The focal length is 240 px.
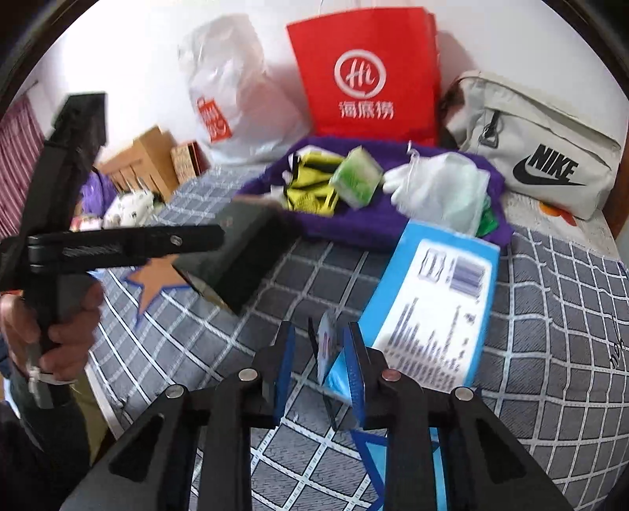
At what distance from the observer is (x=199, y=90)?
319mm

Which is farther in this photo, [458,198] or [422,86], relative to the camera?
[422,86]

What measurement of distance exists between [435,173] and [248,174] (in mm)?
347

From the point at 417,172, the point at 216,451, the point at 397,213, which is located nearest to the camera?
the point at 216,451

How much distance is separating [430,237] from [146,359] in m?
0.33

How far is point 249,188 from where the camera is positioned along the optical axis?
13.11 inches

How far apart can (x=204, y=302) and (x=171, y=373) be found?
0.10 meters

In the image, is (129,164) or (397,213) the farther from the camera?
(129,164)

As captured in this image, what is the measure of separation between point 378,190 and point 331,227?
0.11 metres

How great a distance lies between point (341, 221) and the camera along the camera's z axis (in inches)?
9.87

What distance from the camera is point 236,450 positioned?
0.04 meters

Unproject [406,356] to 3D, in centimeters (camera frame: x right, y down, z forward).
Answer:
(5.3, 5.4, 13.3)

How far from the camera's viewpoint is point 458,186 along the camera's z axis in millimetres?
221

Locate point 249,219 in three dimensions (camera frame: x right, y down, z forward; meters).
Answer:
(-0.073, -0.050, 0.242)

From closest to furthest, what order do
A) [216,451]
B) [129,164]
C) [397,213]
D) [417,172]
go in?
[216,451] → [417,172] → [397,213] → [129,164]

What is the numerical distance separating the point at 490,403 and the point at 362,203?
0.859 ft

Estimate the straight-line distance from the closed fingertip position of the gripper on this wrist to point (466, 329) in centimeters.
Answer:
9.4

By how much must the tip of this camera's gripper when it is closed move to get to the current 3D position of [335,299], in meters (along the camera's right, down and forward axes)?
(0.014, -0.005, 0.105)

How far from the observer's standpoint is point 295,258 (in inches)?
10.94

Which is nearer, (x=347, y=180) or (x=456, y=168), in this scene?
(x=456, y=168)

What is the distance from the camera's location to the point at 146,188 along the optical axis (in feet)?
3.32

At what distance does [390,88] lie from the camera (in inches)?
11.20

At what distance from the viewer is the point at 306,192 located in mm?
305

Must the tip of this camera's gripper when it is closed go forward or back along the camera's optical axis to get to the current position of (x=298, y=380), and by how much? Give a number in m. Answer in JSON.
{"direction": "forward", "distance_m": 0.062}

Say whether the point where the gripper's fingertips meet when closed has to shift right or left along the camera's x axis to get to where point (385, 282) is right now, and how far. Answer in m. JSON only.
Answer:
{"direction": "right", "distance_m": 0.046}

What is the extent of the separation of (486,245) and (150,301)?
15.91 inches

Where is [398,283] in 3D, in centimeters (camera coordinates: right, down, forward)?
(5.6, 1.1, 16.7)
